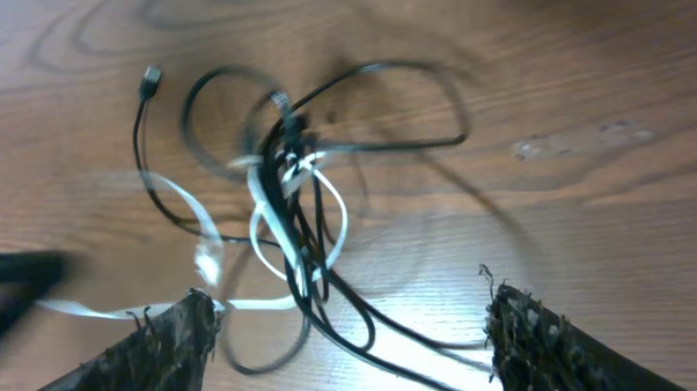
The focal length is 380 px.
Estimate the true distance between the point at column 526, row 24 and the point at column 317, row 258. Use centimeters. Tell me briefly.
I get 24.6 cm.
The point at column 529, row 332 — depth? Use centimeters. Tell me briefly.
7.7 cm or so.
Of the point at column 313, row 43 and the point at column 103, row 168, which is a longer way from the camera? Tell me briefly.
The point at column 103, row 168 is the farther one.
